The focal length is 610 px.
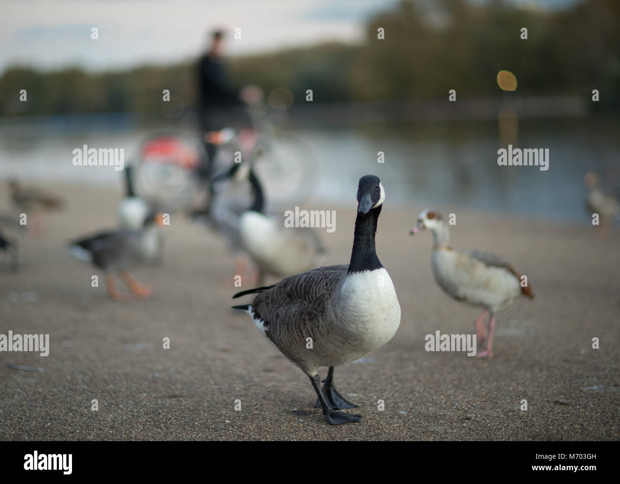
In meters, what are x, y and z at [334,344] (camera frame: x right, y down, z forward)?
(0.14, 0.60, 3.59)

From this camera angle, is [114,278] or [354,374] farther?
[114,278]

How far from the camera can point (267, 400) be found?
4.25m

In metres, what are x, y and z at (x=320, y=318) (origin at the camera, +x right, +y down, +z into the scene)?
(0.06, 0.45, 3.62)

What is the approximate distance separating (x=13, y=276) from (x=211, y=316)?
3251 millimetres

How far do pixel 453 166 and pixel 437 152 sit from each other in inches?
245

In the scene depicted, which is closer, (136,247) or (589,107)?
(136,247)

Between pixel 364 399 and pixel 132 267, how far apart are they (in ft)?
13.0

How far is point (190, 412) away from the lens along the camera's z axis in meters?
4.05

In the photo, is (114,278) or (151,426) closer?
(151,426)

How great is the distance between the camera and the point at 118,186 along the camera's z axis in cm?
1803

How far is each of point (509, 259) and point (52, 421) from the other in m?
6.11

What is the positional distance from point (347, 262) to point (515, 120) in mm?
45743

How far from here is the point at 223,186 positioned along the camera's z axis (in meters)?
9.52

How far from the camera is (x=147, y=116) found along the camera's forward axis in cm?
7412

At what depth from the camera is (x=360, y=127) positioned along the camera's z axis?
55.6 m

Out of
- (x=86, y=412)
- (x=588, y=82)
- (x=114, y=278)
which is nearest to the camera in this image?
(x=86, y=412)

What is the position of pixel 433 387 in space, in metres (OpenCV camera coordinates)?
(0.90, 1.06, 4.43)

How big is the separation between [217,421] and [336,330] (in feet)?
3.43

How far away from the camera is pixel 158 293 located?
731 centimetres

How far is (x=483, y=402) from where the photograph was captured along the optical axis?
13.6 feet

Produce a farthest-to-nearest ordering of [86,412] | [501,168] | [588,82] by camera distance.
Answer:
[588,82] > [501,168] > [86,412]

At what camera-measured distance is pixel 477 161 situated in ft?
71.8
